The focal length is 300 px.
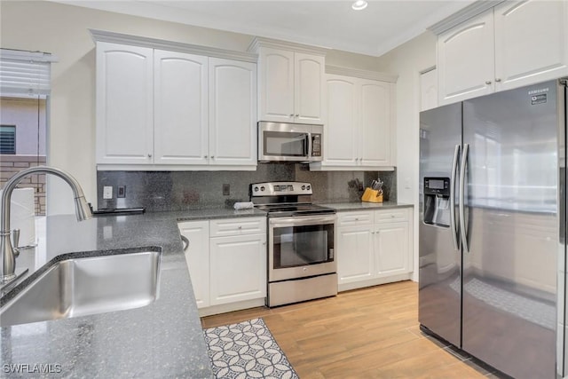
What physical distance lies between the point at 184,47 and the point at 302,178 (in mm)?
1793

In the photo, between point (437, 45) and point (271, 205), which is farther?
point (271, 205)

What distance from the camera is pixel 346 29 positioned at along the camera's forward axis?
337 centimetres

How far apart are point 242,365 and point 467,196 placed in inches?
71.0

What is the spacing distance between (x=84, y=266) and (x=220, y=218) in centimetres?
143

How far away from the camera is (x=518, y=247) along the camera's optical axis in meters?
1.65

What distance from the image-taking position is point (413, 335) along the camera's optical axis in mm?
2299

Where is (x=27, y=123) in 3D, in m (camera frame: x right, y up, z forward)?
(-2.21, 0.57, 2.57)

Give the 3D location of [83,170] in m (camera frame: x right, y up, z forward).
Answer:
(-1.80, 0.17, 2.68)

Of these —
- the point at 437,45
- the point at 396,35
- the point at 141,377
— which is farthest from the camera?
the point at 396,35

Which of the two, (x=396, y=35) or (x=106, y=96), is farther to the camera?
(x=396, y=35)

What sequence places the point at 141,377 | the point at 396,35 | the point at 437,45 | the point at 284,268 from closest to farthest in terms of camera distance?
the point at 141,377 < the point at 437,45 < the point at 284,268 < the point at 396,35

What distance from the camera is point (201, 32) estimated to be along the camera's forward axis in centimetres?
306

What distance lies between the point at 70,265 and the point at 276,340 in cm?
155

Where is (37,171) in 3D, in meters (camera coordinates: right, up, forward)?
(-0.79, 0.06, 0.96)

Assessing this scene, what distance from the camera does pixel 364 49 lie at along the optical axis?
3.81 meters

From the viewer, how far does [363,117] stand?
3.53 meters

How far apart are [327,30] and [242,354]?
10.9ft

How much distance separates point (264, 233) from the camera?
2.76 metres

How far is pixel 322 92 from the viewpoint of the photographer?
3213 millimetres

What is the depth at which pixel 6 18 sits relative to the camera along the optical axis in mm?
2463

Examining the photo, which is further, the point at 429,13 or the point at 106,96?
the point at 429,13

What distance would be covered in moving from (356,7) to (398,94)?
3.94 feet
